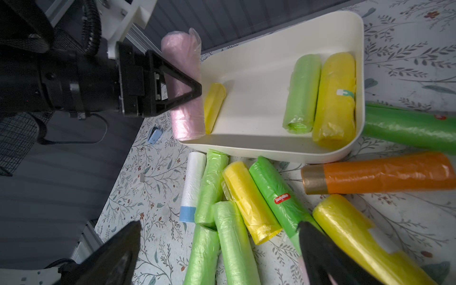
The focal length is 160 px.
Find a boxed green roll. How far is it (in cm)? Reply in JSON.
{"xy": [290, 212], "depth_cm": 23.5}
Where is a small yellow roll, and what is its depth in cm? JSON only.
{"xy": [217, 91], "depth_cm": 42.8}
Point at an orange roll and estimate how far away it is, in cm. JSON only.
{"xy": [395, 173], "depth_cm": 19.3}
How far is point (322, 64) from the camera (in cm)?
33.8
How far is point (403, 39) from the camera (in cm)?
28.0
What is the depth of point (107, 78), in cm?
15.3
